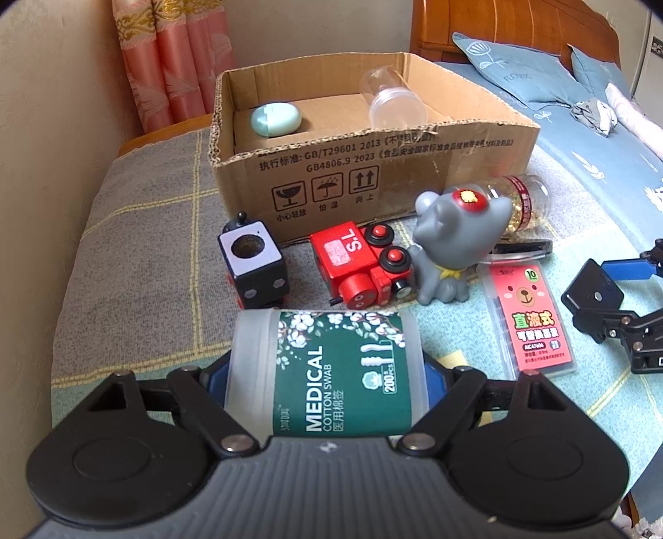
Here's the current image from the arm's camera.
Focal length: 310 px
Input: Of the white bottle at <307, 373> and the red toy truck at <360, 266>, which sits deeper in the scene?
Output: The red toy truck.
Input: Looking at the red toy truck at <360, 266>, how wide is it?
Output: 0.050 meters.
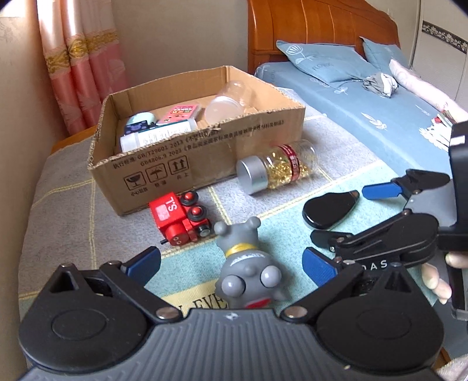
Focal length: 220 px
Input: Of the wooden headboard at <303, 21> and the cardboard box at <200, 158>, which sits deeper in the scene?
Output: The wooden headboard.
Input: Looking at the red toy train at <181, 220>, how wide is it?
Output: 0.050 meters.
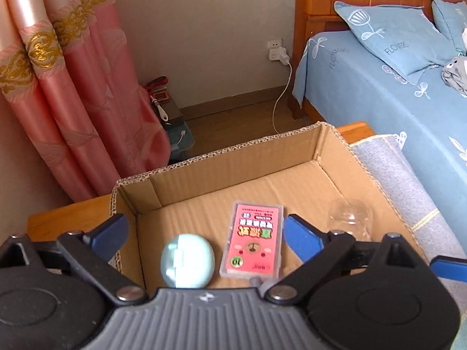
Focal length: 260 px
Input: Of the box at <299, 170> and the pink card pack at <253, 249>, which sits deeper in the scene?
Output: The box.
Input: Looking at the pink card pack at <253, 249>, how wide is it?
Output: 0.054 meters.
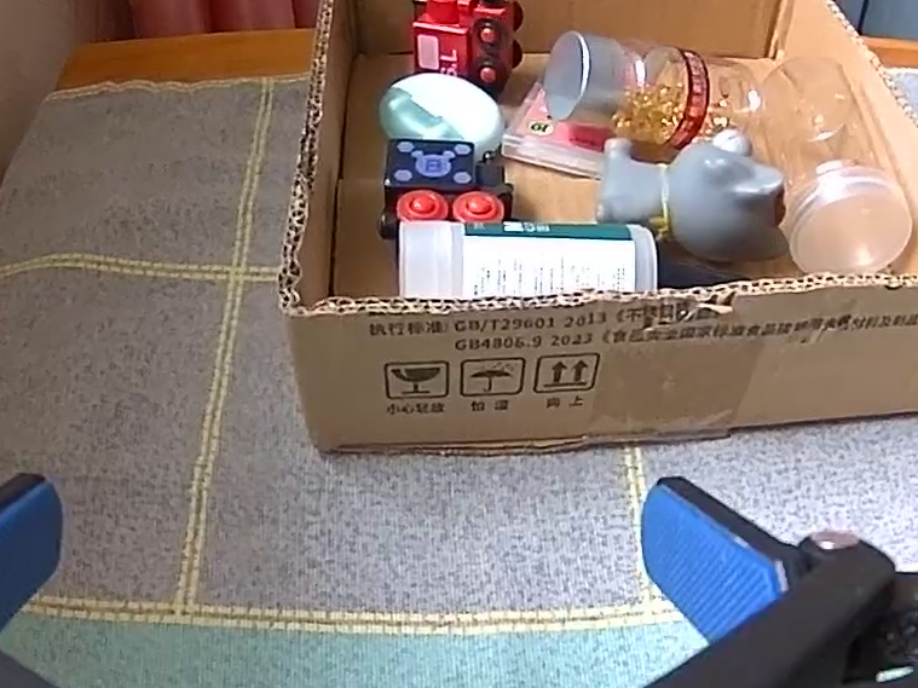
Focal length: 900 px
Input: Looking at the white bottle at <445, 258>, how wide is it?
Output: 0.024 meters.
